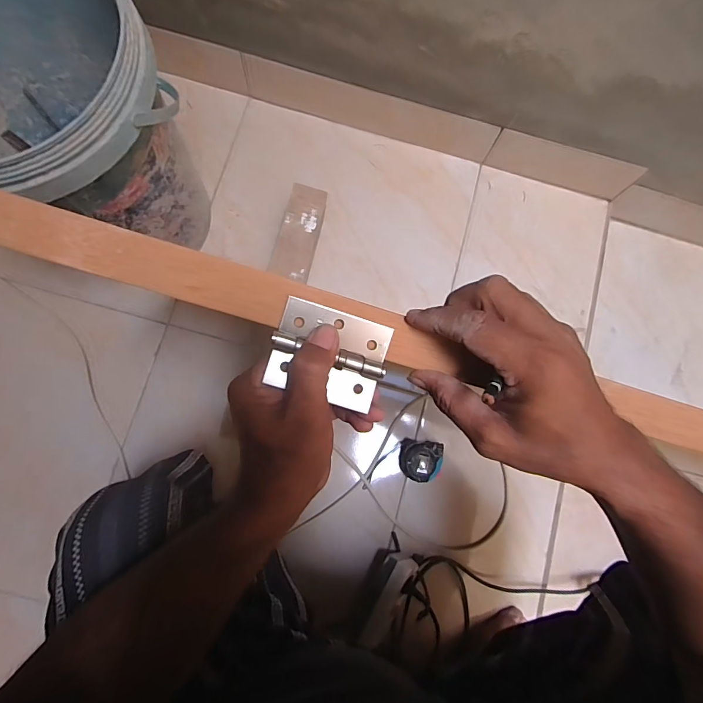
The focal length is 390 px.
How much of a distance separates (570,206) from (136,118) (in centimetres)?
78.2

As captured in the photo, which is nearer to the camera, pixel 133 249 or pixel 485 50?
pixel 133 249

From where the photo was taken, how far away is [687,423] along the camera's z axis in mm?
312

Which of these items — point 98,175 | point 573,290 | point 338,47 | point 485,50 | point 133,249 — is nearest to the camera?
point 133,249

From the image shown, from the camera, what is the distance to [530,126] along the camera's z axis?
71.5 cm

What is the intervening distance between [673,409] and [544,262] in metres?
0.552

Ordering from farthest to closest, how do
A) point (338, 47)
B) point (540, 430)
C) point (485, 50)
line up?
point (338, 47) → point (485, 50) → point (540, 430)

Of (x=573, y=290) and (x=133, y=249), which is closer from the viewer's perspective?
(x=133, y=249)

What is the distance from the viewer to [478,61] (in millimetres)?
617

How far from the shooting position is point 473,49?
1.972ft

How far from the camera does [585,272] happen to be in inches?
31.35

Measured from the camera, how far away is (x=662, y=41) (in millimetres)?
535

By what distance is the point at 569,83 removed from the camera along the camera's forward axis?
2.037 ft

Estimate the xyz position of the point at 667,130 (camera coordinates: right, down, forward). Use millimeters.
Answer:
(523, -365, 649)

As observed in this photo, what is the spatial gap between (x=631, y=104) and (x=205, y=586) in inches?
34.05

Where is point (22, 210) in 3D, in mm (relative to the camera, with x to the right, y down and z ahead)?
(-198, -85, 238)

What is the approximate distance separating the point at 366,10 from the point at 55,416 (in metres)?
0.838

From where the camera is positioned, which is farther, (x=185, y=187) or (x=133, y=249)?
(x=185, y=187)

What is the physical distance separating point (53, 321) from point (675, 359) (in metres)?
1.227

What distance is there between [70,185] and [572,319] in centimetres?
82.7

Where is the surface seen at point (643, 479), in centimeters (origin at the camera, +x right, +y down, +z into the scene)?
(17.9, 7.8, 24.0)

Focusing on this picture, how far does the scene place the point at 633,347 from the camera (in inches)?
32.78

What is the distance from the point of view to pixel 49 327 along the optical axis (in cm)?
71.0
